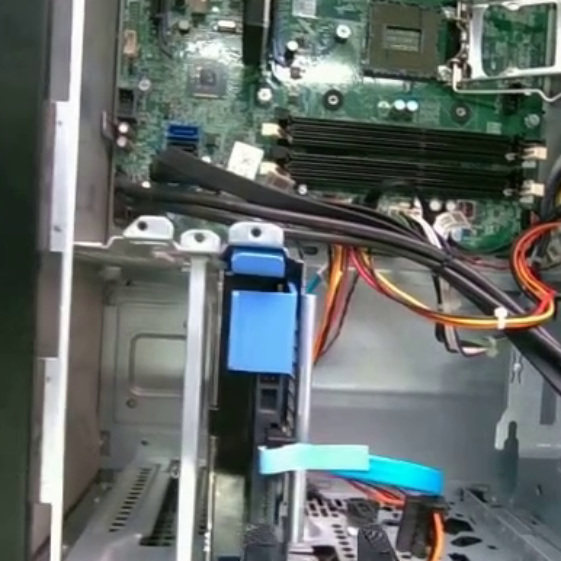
Camera directions only: what left/right, up/down and forward/back move takes the small square chip located at (401, 31) to the white sticker located at (246, 156)? (in cm)
Answer:
8.4 left, then 9.3 down, then 7.1 back
Does the small square chip located at (401, 31) have a width below 1.7 cm? Reply YES or NO.
Answer:
NO.
